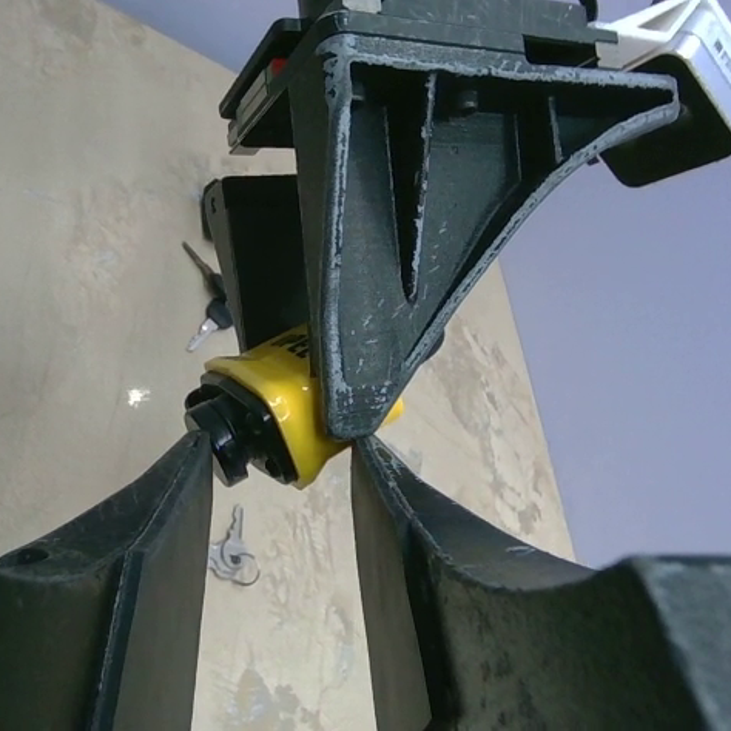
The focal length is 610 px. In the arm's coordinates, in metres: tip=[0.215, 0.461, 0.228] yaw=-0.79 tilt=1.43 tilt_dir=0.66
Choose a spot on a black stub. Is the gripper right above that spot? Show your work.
Black stub: pixel (225, 410)
Where the gripper would land: (282, 443)
Offset right in the picture ≈ -0.014 m
Offset up in the picture ≈ 0.006 m
Picture right, in the arm's axes = (cos(yaw), sin(yaw)) = (cos(-0.79), sin(-0.79)) = (0.704, -0.710)
Picture up, in the arm's axes = (-sin(yaw), cos(yaw)) = (0.710, 0.704)
Move = offset right × picture right + offset up × picture up = -0.014 × (0.704, -0.710) + 0.006 × (0.710, 0.704) = (-0.006, 0.014) m
Goal = tip + move = (0.215, 0.461) + (-0.006, 0.014) = (0.209, 0.475) m
Distance to move = √((-0.006)² + 0.014²) = 0.015 m
Lined up (within 0.02 m)? 0.015 < 0.02, so yes
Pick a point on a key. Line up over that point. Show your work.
Key: pixel (216, 318)
Where the gripper would land: (282, 443)
Offset right in the picture ≈ 0.102 m (measured in the arm's xy plane; from this camera angle, the point appears left of the landing spot)
Offset up in the picture ≈ 0.182 m
Picture right, in the arm's axes = (cos(yaw), sin(yaw)) = (cos(-0.79), sin(-0.79)) = (0.704, -0.710)
Picture up, in the arm's axes = (-sin(yaw), cos(yaw)) = (0.710, 0.704)
Move = offset right × picture right + offset up × picture up = 0.102 × (0.704, -0.710) + 0.182 × (0.710, 0.704) = (0.201, 0.056) m
Goal = tip + move = (0.215, 0.461) + (0.201, 0.056) = (0.416, 0.517) m
Distance to move = √(0.201² + 0.056²) = 0.209 m
Lined up before moving (within 0.02 m)? 0.209 ≥ 0.02, so no
